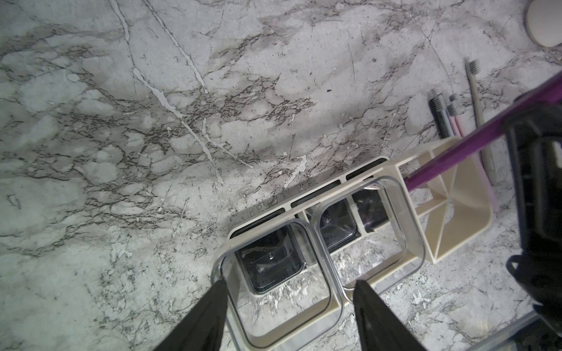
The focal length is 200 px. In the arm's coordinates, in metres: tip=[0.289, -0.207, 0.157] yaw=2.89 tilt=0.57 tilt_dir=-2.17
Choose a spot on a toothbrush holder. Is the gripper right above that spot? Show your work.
Toothbrush holder: pixel (456, 219)
Where the gripper would land: (261, 230)
Error right in the image ≈ 0.168 m
Error up in the image ≈ 0.021 m
Image right, in the arm's axes = (cos(yaw), sin(yaw)) = (cos(2.89), sin(2.89)) = (-0.969, 0.249)
Image up, in the arm's axes = (-sin(yaw), cos(yaw)) = (-0.249, -0.969)
Move = error right * image right + error up * image up = 0.168 * (-0.969, 0.249) + 0.021 * (-0.249, -0.969) = (-0.168, 0.021) m
Goal = tip + move = (0.289, -0.207) + (-0.168, 0.021) = (0.121, -0.186) m
Length of the move = sqrt((-0.168)^2 + 0.021^2) = 0.169 m
Lined up (within 0.02 m)? 0.169 >= 0.02, so no
